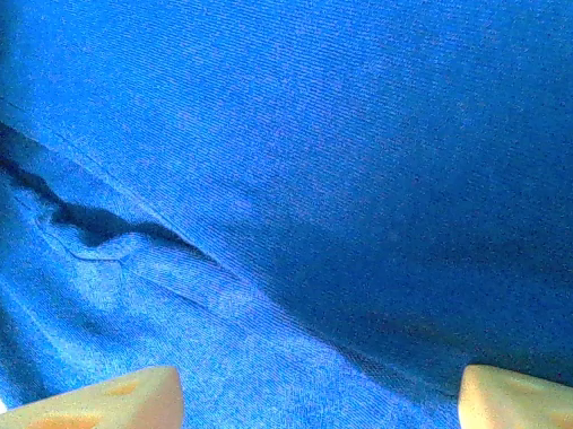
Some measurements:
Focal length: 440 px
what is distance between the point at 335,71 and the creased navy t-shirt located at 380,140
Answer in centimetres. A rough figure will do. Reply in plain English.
In the real scene, the point at 335,71 and the creased navy t-shirt located at 380,140 are separated by 2 centimeters, point to point.
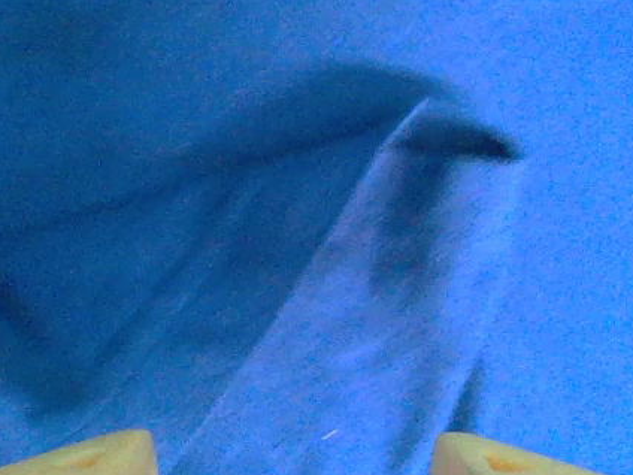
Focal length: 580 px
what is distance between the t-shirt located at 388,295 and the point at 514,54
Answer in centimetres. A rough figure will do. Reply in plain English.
In the real scene, the t-shirt located at 388,295 and the point at 514,54 are separated by 9 centimeters, point to point.
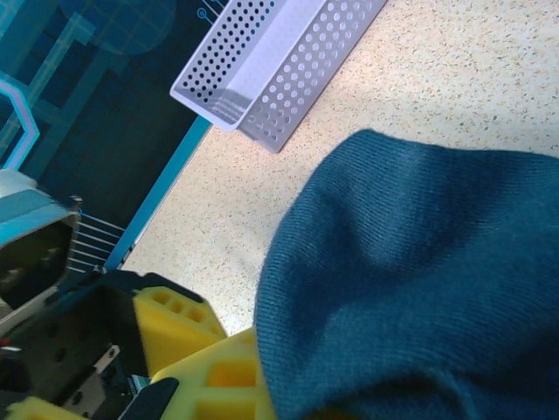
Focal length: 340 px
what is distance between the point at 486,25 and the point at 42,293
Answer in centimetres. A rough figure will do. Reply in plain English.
In the real scene, the point at 486,25 and the point at 42,293 are separated by 43 centimeters, point to point.
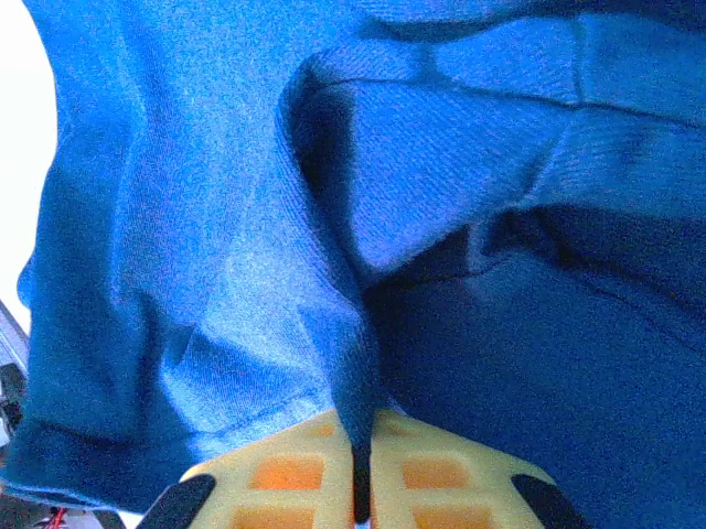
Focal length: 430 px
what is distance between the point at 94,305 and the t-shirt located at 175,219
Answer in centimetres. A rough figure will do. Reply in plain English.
In the real scene, the point at 94,305 and the t-shirt located at 175,219 are separated by 5 centimeters, point to point.
